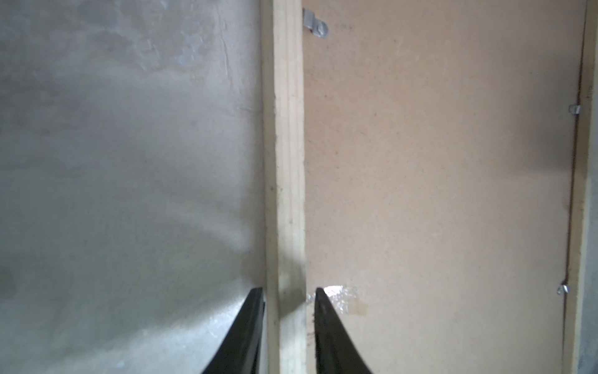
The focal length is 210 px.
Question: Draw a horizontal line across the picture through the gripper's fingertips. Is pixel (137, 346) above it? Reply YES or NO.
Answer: NO

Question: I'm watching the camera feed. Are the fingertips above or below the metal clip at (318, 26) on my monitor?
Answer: Below

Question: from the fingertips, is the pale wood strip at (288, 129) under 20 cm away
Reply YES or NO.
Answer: YES

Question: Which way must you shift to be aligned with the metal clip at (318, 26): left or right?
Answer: Right

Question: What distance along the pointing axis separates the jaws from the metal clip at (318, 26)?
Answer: 7.8 cm

